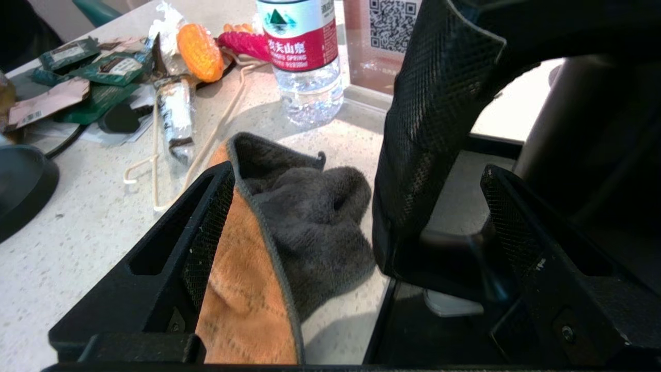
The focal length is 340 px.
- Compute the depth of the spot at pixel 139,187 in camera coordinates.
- 30.4 cm
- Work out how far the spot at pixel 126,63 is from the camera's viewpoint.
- 43.7 cm
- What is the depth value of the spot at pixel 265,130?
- 33.9 cm
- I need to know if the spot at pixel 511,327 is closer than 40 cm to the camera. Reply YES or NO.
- YES
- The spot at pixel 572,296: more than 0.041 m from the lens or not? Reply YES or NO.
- YES
